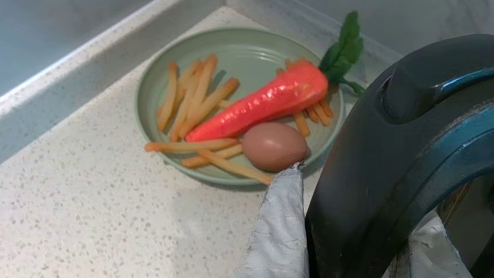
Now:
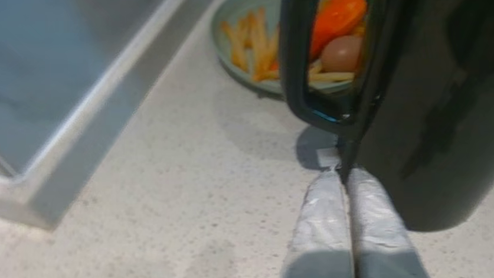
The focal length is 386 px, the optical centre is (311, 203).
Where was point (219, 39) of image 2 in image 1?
[154, 88]
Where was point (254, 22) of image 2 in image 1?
[202, 73]
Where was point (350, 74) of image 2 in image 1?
[262, 174]
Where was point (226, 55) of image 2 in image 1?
[154, 107]
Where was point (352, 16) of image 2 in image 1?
[303, 97]
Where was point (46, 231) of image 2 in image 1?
out of view
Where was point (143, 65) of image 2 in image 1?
[52, 97]
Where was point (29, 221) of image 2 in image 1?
out of view
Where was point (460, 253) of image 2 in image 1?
out of view
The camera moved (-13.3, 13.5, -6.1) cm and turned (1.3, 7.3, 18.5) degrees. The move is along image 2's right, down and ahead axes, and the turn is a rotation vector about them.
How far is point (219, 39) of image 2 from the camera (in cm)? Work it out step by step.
Match in image 1: (154, 88)
Lens distortion: small
Without the rotation = (154, 88) rotated by (-1.3, -7.3, -18.5) degrees = (65, 157)
Parallax in x = 65 - 219 = -154 px
Pixels from centre = 65 - 311 = -246 px
Depth = (focal length × move right - pixels from centre × move ahead) / parallax = (386 × (-13.3) - (-246) × (-6.1)) / (-154) = (-5133.8 - 1500.6) / (-154) = -6634.4 / (-154) = 43.1 cm
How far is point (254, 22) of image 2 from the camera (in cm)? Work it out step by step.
Match in image 1: (202, 73)
Lens distortion: small
Without the rotation = (202, 73) rotated by (-1.3, -7.3, -18.5) degrees = (112, 127)
Parallax in x = 112 - 254 = -142 px
Pixels from centre = 112 - 311 = -199 px
Depth = (focal length × move right - pixels from centre × move ahead) / parallax = (386 × (-13.3) - (-199) × (-6.1)) / (-142) = (-5133.8 - 1213.9) / (-142) = -6347.7 / (-142) = 44.7 cm
